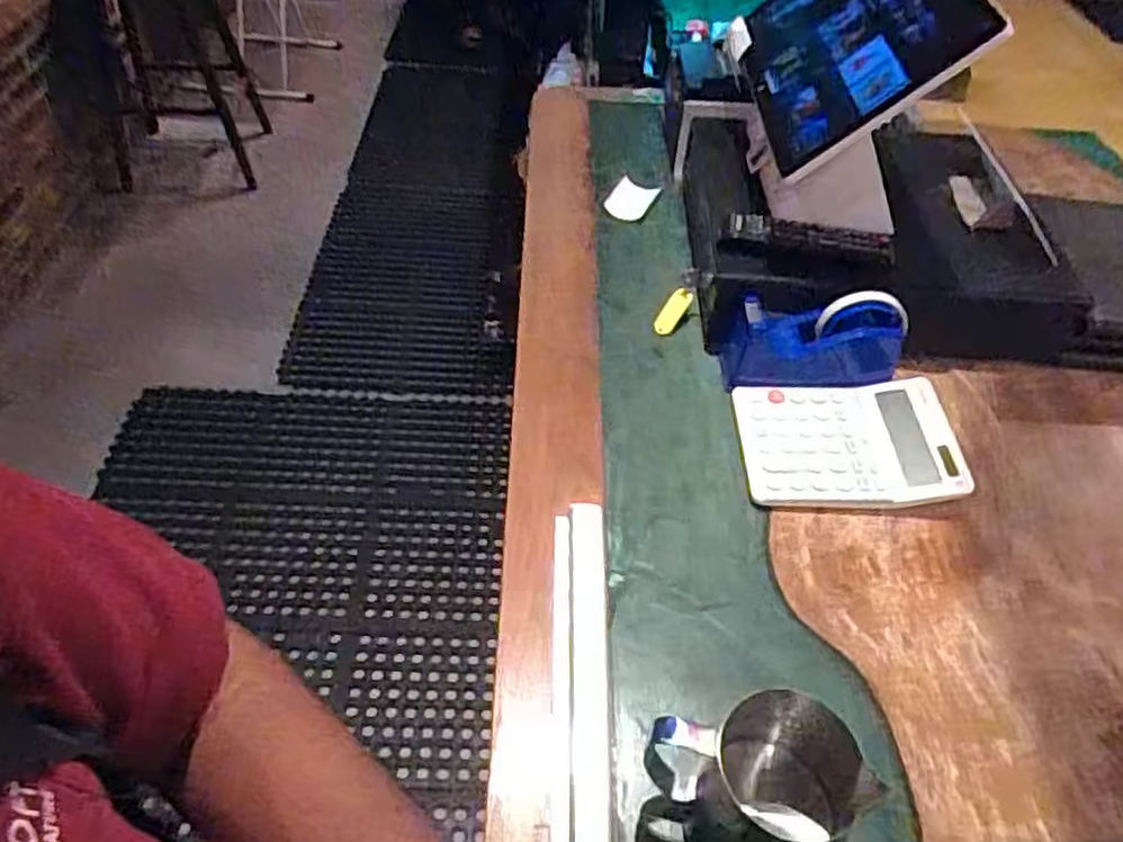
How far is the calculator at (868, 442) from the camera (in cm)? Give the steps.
Opposite edges: (741, 454), (958, 441)
True span ≈ 19.8 cm
Span in pixels = √((958 - 741)² + (454 - 441)²) = 217 px
Focal length ≈ 790 px
Depth = focal length · true span / span in pixels = 790 · 19.8 / 217 = 72.1 cm
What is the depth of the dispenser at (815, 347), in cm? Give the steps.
Opposite edges: (725, 342), (906, 337)
True span ≈ 17.5 cm
Span in pixels = √((906 - 725)² + (342 - 337)²) = 181 px
Depth = focal length · true span / span in pixels = 790 · 17.5 / 181 = 76.4 cm
